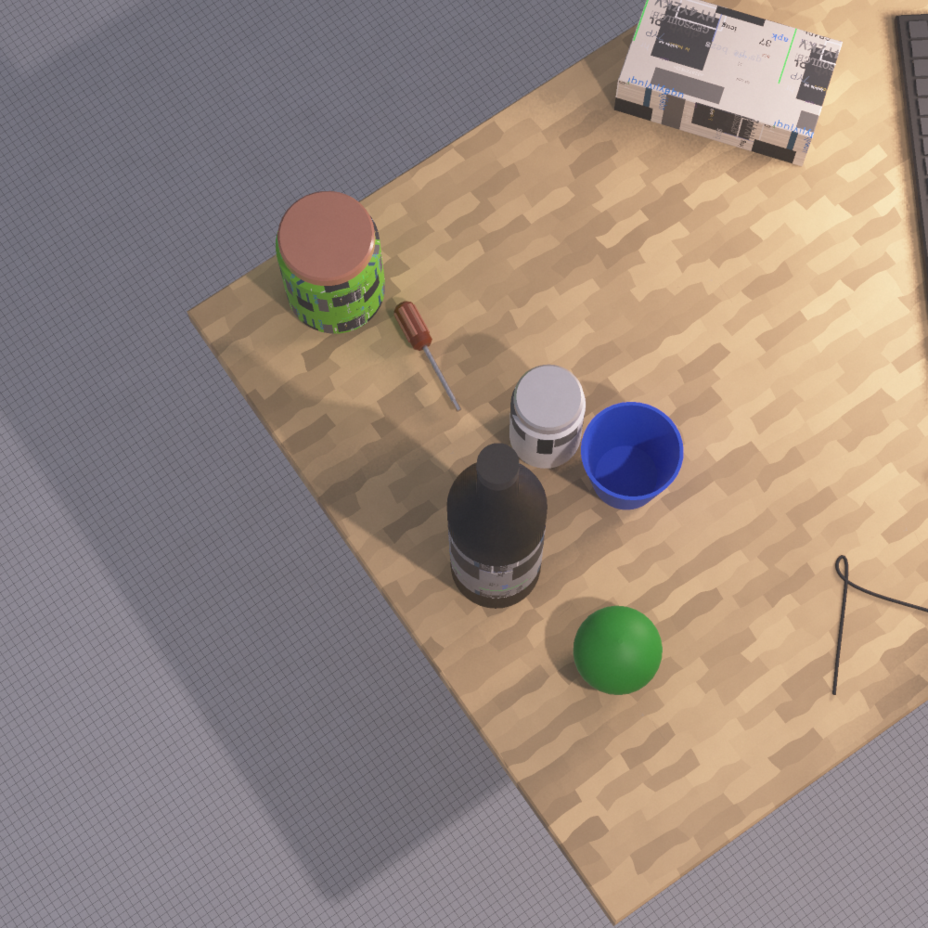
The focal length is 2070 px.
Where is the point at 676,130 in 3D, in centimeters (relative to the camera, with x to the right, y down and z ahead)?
(19.0, -29.8, 185.2)

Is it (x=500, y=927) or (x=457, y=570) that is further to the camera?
(x=500, y=927)

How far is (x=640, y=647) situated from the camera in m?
1.651

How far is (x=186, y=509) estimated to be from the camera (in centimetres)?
243.2

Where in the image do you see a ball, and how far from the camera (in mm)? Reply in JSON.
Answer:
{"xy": [617, 650], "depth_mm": 1647}

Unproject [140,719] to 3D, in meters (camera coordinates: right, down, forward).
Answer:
(-0.368, 0.291, 2.362)

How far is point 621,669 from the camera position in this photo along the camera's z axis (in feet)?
5.411

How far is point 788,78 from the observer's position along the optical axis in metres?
1.799

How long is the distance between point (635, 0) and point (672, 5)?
0.814 meters

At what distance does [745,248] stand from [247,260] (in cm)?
86.8

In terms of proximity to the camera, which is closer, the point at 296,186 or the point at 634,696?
the point at 634,696

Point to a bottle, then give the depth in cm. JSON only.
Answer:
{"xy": [496, 528], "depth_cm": 152.7}

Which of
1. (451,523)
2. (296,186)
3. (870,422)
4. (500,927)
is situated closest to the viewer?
(451,523)

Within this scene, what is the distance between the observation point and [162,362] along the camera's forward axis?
2.483 metres

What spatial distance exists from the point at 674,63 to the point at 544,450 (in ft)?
1.212

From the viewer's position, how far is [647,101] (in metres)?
1.821

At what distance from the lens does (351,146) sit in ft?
8.401

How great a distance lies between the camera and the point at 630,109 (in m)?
1.845

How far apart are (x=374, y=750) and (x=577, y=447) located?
70.9cm
